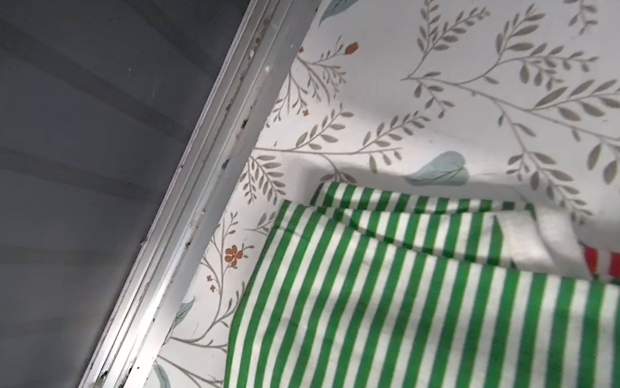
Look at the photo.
From the camera's viewpoint, the farther of the spot at (387,273) and the aluminium wall rail located at (204,229) is the aluminium wall rail located at (204,229).
From the camera's viewpoint, the farther of the spot at (342,147) and the spot at (527,248) is the spot at (342,147).
From the camera's viewpoint, the farther of the spot at (423,78) and the spot at (194,215) is the spot at (194,215).
The segment joining the spot at (387,273) and the aluminium wall rail located at (204,229) has a length of 13 cm.
